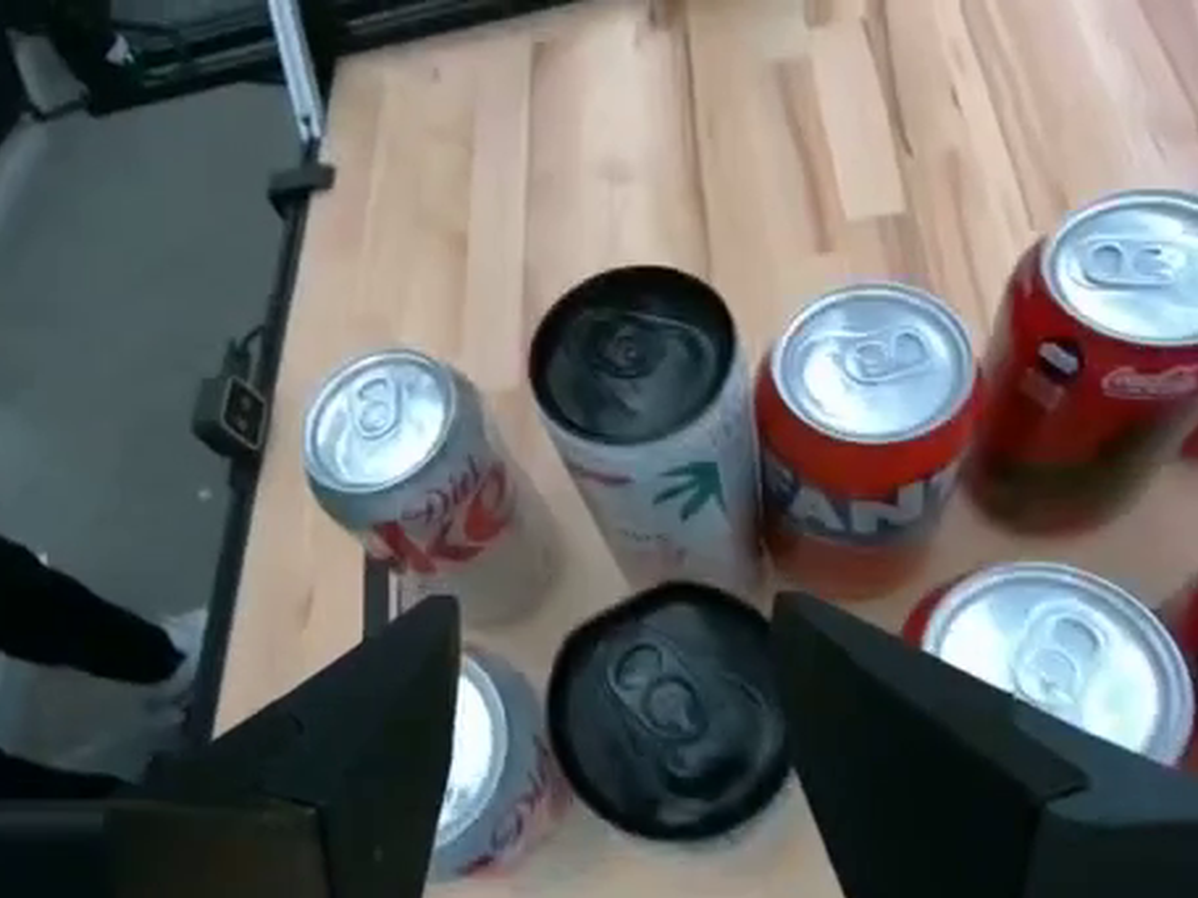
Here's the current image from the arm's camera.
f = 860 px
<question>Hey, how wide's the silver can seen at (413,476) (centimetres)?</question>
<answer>around 5.7 cm</answer>
